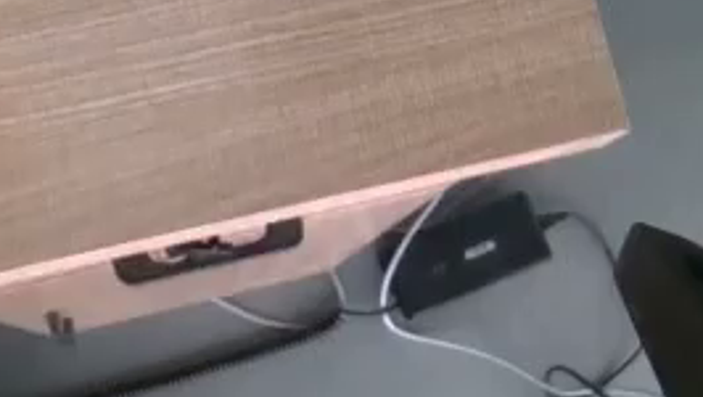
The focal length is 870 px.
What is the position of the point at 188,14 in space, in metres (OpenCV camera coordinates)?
(-0.074, -0.082, 0.392)

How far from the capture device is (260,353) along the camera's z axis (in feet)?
3.415

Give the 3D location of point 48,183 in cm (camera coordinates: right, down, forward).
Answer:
(-13.0, -0.7, 35.8)

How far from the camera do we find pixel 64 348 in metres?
0.995

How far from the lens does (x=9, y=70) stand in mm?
365

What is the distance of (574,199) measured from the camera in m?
1.178

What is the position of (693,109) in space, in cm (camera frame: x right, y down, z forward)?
(44.1, -11.1, 124.3)

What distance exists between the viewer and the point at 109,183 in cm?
36.4

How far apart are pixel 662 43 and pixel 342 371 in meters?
0.618

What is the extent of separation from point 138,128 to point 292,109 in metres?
0.068

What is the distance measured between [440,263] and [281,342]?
226mm

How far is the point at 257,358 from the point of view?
3.406 feet

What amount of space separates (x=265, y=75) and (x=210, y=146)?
0.042 m

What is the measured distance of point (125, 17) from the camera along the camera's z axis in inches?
15.12

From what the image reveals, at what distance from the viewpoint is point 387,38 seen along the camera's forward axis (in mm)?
409

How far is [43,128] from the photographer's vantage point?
14.30 inches

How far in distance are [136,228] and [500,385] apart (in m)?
0.814
